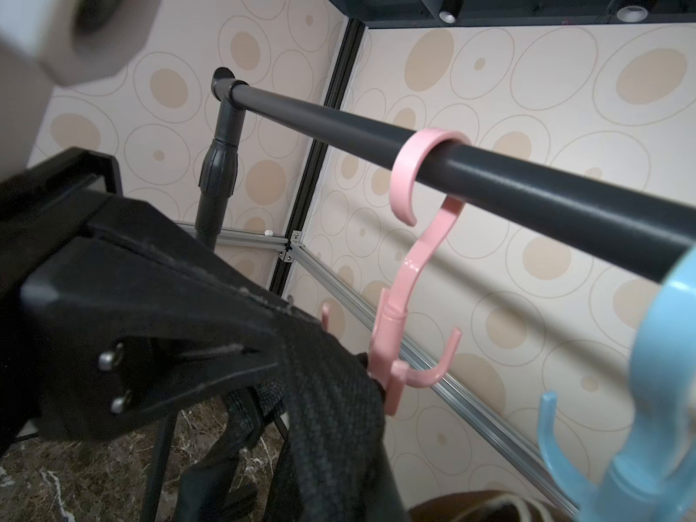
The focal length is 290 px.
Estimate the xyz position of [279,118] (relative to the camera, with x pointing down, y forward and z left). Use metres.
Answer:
(-0.096, 0.210, 0.049)

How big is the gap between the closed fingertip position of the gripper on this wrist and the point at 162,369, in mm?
72

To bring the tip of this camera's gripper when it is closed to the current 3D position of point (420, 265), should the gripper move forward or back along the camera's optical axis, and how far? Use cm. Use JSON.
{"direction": "forward", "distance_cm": 3.5}

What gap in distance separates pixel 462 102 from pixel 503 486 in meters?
0.54

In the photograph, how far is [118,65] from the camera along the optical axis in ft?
0.23

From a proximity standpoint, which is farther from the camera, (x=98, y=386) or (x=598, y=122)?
(x=598, y=122)

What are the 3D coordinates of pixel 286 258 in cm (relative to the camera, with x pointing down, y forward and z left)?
(-0.8, 81.0, 17.0)

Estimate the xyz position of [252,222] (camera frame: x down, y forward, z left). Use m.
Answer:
(-0.091, 0.732, 0.238)

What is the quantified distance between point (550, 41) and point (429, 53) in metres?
0.20

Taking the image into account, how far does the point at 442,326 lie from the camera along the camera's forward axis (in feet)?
1.67

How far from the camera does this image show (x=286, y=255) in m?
0.81

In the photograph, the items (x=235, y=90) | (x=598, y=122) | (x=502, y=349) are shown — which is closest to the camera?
(x=235, y=90)

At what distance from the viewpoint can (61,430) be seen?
9.3 centimetres

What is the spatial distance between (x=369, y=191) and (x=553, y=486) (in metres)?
0.53

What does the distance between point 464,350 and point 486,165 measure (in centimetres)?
44.2

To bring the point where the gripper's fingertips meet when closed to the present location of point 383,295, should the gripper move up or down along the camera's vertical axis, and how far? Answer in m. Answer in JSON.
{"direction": "up", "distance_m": 0.035}

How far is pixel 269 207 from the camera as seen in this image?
74.4 centimetres

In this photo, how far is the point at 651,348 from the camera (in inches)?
2.38

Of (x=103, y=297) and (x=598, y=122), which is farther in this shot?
(x=598, y=122)

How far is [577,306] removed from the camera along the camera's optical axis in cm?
37.5

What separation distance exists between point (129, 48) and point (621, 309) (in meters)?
0.48

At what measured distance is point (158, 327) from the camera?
8.0 cm

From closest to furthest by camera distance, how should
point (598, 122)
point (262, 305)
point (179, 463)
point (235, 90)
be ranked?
point (262, 305), point (235, 90), point (598, 122), point (179, 463)

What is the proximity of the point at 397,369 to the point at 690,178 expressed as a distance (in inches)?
16.11

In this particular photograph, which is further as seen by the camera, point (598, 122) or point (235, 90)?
point (598, 122)

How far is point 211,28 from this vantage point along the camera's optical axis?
1.691ft

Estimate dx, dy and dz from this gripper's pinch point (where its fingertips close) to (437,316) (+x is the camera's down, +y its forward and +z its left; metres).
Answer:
(0.041, 0.419, -0.156)
